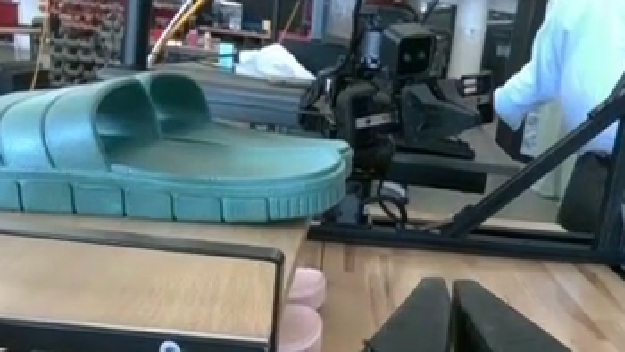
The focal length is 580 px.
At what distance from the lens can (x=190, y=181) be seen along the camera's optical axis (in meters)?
0.317

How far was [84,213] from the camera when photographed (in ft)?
1.049

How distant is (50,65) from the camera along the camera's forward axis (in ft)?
12.183

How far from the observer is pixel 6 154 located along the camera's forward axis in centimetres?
31.0

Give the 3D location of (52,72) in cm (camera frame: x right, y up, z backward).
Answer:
(-152.2, 61.1, -372.0)

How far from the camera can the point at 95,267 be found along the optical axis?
24.4cm

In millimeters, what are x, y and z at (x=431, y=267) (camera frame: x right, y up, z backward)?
(126, -96, -596)

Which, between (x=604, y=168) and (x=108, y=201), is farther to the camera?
(x=604, y=168)

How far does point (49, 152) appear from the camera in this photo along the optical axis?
12.14 inches

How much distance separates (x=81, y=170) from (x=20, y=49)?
385.3 centimetres

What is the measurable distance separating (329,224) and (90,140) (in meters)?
0.402

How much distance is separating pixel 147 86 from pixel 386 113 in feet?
1.124

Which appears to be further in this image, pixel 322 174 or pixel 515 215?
pixel 515 215

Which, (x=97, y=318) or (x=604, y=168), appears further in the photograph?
(x=604, y=168)

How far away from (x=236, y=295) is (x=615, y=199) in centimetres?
60.3

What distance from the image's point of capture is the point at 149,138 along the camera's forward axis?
401 mm

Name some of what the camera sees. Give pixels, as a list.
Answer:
- green slide (127, 145)

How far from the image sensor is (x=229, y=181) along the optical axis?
1.050 feet
